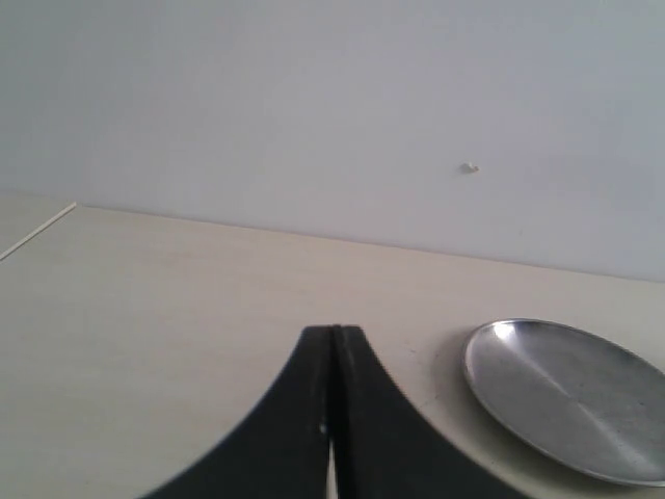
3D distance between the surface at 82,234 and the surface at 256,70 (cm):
30
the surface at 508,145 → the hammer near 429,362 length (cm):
Not found.
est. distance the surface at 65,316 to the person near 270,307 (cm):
Person not found.
